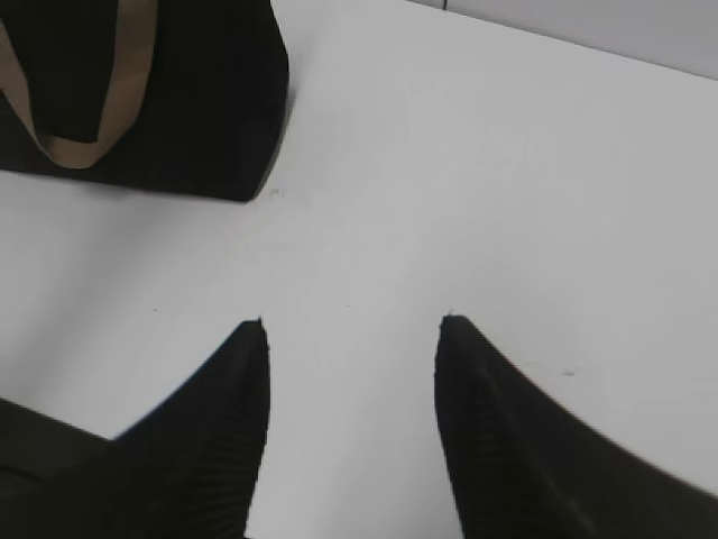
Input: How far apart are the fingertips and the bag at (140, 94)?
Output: About 372 mm
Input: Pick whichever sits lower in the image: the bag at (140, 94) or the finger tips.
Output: The finger tips
